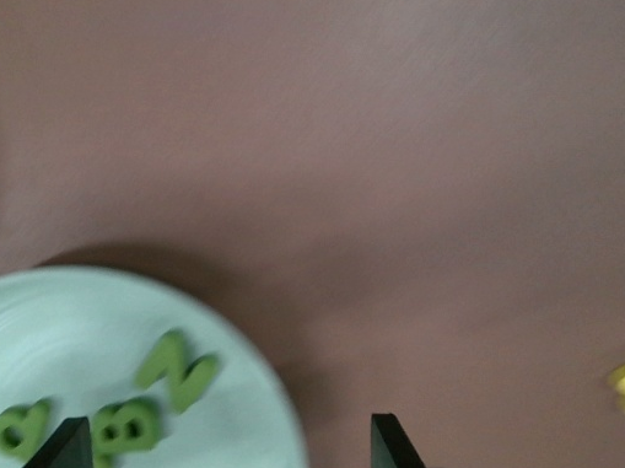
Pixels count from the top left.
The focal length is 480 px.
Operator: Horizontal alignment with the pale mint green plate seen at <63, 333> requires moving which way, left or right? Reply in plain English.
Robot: In the photo, the pale mint green plate seen at <63, 333> is found to the left of the gripper.
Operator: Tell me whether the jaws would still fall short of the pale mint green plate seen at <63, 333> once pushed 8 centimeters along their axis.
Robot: Nope.
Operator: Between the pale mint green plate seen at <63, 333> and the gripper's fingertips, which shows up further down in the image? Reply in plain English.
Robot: In the image, the gripper's fingertips appear further down.
